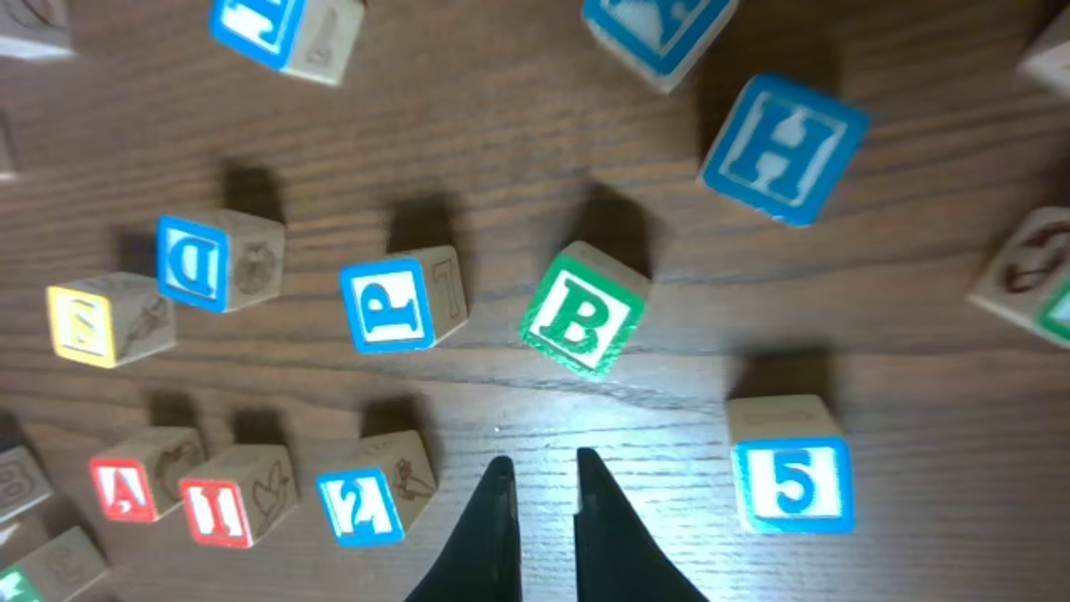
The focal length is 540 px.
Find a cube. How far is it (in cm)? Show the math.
Pixel: (589, 303)
Opposite edges: (541, 284), (629, 335)
Span in the image = √((629 − 541)² + (335 − 284)²) = 102 px
True span ≈ 3.0 cm
Distance = focal length × true span / span in the image = 540 × 3.0 / 102 = 15.9 cm
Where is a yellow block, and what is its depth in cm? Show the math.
Pixel: (79, 310)
Opposite edges: (78, 292), (85, 362)
Span in the image = √((85 − 78)² + (362 − 292)²) = 70 px
True span ≈ 2.9 cm
Distance = focal length × true span / span in the image = 540 × 2.9 / 70 = 22.4 cm
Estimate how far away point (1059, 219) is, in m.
0.139
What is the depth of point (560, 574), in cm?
21.7
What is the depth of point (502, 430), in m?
0.209
